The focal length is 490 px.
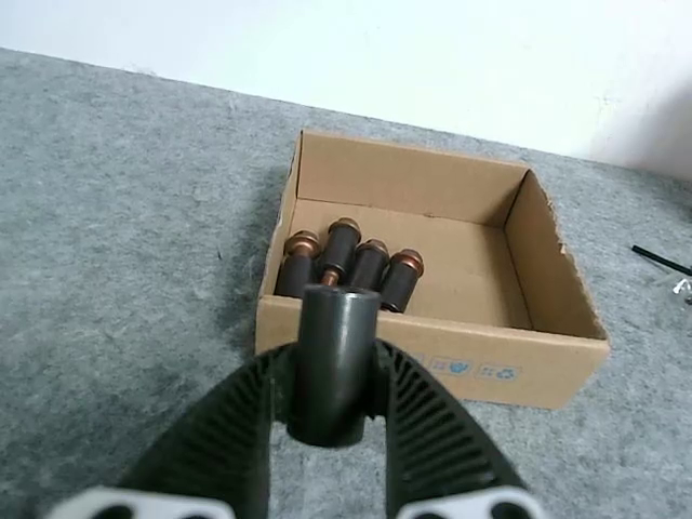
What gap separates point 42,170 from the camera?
309 millimetres

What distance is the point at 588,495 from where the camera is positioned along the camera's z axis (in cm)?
21.1

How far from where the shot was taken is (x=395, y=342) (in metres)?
0.202

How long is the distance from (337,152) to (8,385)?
204 mm

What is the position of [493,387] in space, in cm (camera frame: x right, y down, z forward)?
(6.2, 5.9, 22.6)

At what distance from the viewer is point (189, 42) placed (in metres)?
0.412

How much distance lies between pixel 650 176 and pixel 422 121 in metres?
0.219

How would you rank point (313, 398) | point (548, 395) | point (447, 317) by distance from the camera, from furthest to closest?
point (447, 317)
point (548, 395)
point (313, 398)

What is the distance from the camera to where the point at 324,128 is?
414 mm

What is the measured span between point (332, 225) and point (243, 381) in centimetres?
18.8

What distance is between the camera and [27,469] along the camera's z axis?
180mm

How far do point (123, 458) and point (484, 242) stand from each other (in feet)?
0.797

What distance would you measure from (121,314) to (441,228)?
0.202 m

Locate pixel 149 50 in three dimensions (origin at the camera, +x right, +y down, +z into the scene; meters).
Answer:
(-0.178, -0.179, 0.417)

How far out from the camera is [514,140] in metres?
0.452

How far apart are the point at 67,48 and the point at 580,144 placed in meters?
0.462

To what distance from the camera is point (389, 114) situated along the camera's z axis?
44.2 cm

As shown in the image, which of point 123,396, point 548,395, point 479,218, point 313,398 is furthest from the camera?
point 479,218

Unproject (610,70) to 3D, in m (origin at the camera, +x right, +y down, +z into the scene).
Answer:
(0.210, -0.158, 0.408)

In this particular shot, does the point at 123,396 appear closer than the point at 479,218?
Yes

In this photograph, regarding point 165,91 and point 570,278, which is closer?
point 570,278

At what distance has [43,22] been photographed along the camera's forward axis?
1.332 ft

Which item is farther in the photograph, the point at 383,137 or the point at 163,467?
the point at 383,137
